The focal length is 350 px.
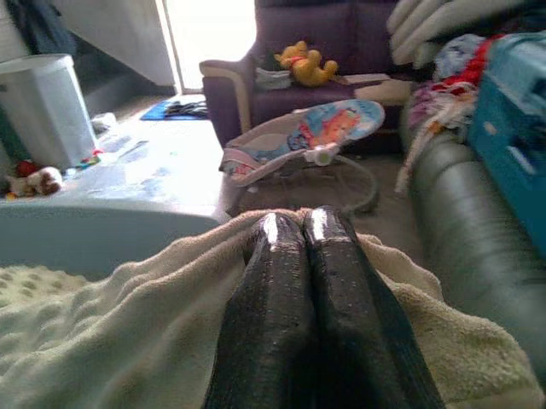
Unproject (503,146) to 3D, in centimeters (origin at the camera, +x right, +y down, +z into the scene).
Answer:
(45.6, -11.0, 70.2)

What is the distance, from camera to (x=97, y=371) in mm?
95

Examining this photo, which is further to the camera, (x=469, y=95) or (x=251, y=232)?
(x=469, y=95)

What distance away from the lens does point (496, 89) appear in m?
0.750

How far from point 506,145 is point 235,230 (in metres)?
0.745

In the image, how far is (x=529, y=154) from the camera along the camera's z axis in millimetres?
599

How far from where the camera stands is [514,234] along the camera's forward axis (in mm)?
612

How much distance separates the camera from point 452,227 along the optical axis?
0.756 metres

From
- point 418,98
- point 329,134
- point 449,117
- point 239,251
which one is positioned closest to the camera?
point 239,251

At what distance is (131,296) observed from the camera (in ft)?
0.333

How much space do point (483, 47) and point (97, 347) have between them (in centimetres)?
124.3

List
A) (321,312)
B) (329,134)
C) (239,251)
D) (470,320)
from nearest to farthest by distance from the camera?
(321,312), (470,320), (239,251), (329,134)

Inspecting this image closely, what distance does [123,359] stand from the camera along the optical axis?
0.314 feet

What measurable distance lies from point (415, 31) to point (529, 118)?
959mm

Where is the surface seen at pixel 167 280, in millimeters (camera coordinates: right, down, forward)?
(-32, 24, 103)

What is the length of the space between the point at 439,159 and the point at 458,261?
1.097 ft

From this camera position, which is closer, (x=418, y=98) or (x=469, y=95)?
(x=469, y=95)

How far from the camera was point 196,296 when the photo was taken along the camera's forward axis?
0.104 metres

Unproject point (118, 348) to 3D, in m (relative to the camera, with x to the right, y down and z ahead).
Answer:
(-0.044, 0.041, 0.097)

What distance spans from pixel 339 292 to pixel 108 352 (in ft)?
0.237

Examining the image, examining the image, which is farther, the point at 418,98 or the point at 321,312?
the point at 418,98

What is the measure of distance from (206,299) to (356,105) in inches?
56.37

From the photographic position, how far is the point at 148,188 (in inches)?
65.93
